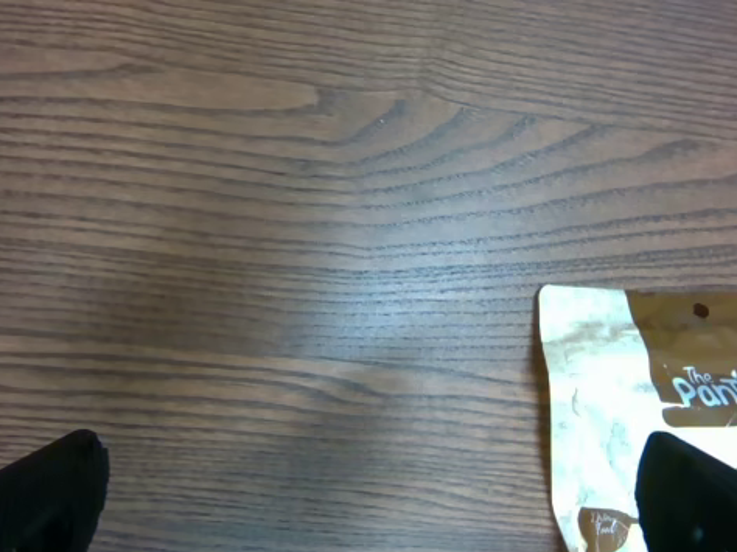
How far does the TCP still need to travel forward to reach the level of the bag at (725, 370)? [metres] 0.116 metres
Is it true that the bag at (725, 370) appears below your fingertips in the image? no
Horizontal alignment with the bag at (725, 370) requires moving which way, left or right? right
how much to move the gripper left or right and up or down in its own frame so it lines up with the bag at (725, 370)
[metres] right by 0.163 metres; down by 0.064 metres
